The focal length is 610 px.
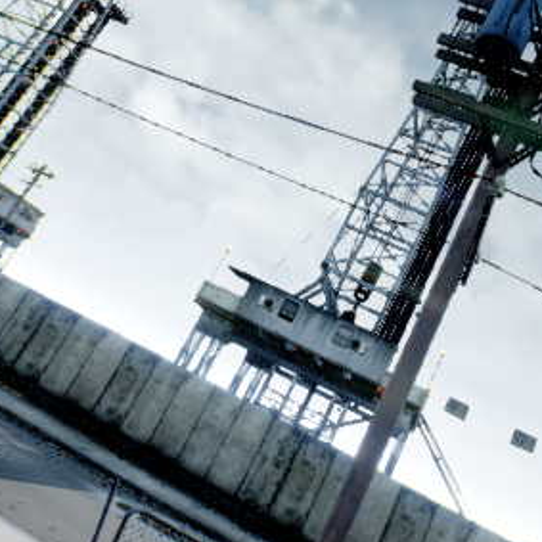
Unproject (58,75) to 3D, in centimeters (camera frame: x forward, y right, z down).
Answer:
(4944, -1621, -1553)

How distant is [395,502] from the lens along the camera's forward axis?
67.4ft

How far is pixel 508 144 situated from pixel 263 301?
69.9ft

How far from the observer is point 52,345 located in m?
24.7

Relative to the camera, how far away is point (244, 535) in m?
19.9

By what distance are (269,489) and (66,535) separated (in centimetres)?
926

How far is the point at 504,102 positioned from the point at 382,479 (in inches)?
951

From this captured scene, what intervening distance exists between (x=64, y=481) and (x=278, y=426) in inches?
293

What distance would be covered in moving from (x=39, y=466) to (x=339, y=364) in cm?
1223

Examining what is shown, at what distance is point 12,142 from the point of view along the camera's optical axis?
1918 inches

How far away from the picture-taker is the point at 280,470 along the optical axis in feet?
71.0

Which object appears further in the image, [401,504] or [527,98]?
[401,504]

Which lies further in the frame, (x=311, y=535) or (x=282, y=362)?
(x=282, y=362)

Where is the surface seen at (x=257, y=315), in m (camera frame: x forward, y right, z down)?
(27.15, -0.36, 1.78)

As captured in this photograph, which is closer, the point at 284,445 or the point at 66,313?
the point at 284,445

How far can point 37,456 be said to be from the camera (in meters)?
18.2

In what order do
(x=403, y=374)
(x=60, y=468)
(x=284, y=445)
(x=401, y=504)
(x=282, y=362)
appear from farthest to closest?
(x=282, y=362), (x=284, y=445), (x=401, y=504), (x=60, y=468), (x=403, y=374)

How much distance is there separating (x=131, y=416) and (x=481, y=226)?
20167mm

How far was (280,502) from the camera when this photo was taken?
21332 mm

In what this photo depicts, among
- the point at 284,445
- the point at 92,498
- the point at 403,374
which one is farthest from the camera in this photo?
the point at 284,445

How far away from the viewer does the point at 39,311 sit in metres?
25.3

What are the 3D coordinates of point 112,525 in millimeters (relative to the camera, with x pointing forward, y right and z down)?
(15446, -3488, 5769)

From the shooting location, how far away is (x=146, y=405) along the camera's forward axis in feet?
76.5
